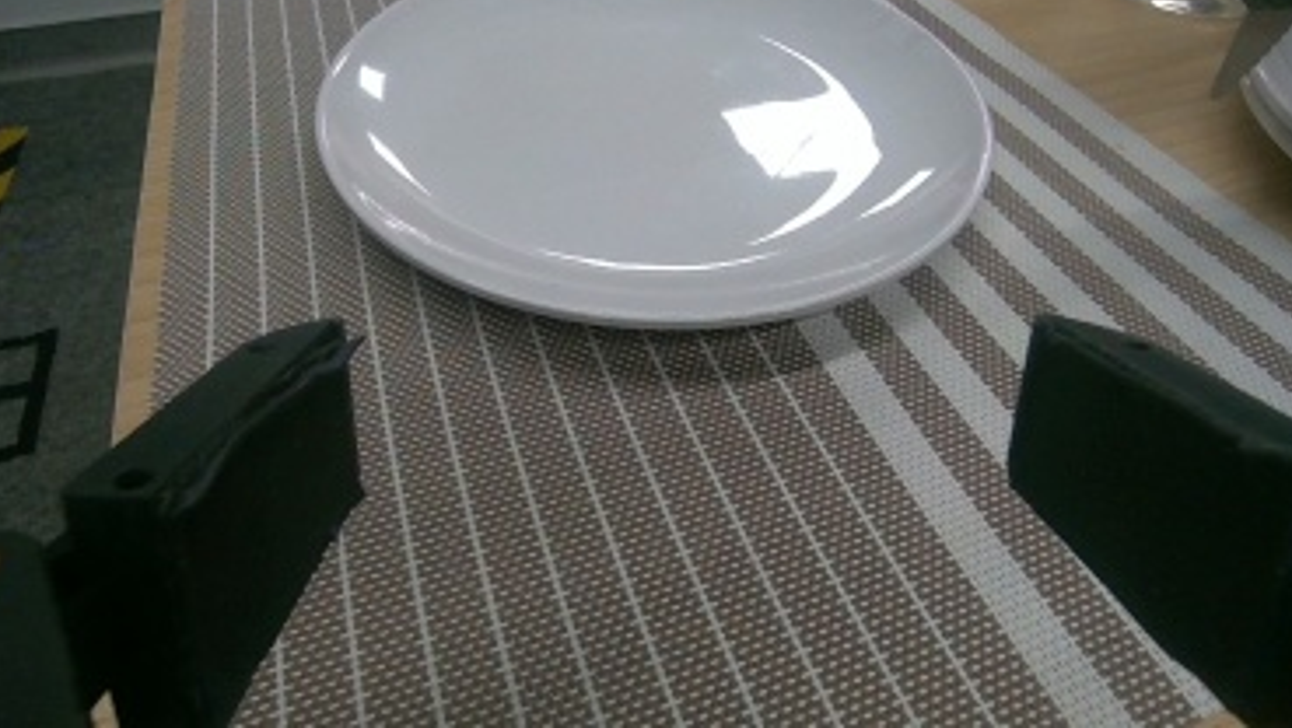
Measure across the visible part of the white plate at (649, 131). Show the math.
Real size ≈ 19.1 cm
Opposite edges: (316, 138), (992, 138)
Apparent size = 992 - 316 = 676 px
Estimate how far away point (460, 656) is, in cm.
13.7
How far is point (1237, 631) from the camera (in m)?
0.065
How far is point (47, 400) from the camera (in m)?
0.905
